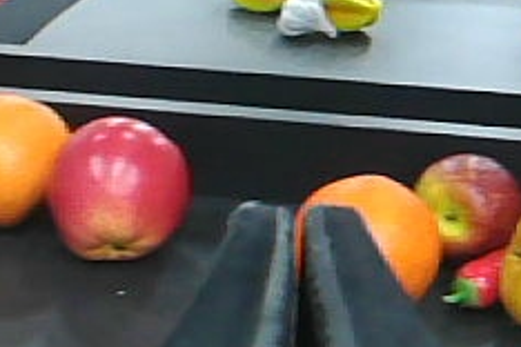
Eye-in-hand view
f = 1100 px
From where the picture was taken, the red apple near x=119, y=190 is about 73.3 cm away.
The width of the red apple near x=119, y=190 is 9.6 cm.
